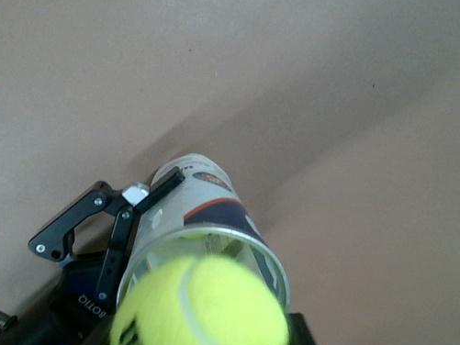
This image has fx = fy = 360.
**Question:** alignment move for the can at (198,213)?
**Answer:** Left 0.003 metres, up 0.049 metres.

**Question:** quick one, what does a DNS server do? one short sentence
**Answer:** It translates domain names into IP addresses.

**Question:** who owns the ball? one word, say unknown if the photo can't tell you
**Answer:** Unknown

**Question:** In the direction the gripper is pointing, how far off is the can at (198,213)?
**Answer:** 0.022 metres.

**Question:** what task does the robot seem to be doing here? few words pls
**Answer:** Moving a tennis ball into or out of a can

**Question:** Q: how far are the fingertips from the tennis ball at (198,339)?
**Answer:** 0.052 metres.

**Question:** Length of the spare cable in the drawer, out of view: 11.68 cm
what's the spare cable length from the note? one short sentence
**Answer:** The spare cable is 11.68 cm long.

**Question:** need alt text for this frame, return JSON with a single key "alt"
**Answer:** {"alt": "Wrist camera view of a black gripper, a bright yellow-green ball and an open cylindrical container on a plain surface"}

